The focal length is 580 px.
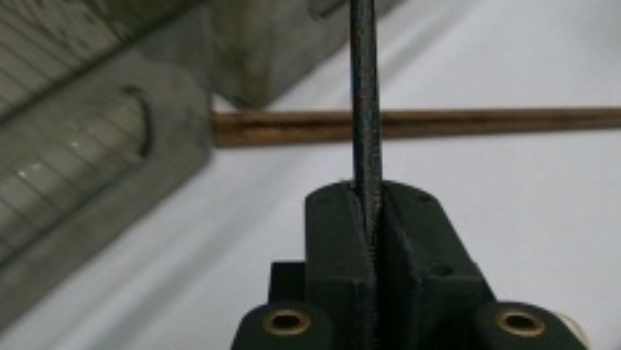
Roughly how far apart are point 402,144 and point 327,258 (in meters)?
0.173

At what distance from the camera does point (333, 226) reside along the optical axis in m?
0.090

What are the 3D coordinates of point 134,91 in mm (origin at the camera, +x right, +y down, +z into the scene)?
(-51, -24, 166)

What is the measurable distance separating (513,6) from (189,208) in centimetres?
21.9

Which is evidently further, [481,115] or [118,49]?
[481,115]

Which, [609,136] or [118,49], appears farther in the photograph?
[609,136]

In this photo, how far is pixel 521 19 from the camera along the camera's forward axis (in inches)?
12.44

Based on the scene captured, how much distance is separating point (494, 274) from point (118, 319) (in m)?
0.134

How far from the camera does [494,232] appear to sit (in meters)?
0.225

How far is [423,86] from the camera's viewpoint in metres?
0.274

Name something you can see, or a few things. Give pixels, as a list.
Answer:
- stick (364, 62)

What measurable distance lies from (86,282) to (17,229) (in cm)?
3.2

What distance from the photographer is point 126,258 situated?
0.201 metres

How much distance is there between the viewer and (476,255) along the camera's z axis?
0.710 feet

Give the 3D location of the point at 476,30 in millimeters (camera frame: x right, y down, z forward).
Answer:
(88, -76, 306)

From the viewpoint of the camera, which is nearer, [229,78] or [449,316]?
[449,316]

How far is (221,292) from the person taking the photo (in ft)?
0.643

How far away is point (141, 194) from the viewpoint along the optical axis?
201 millimetres
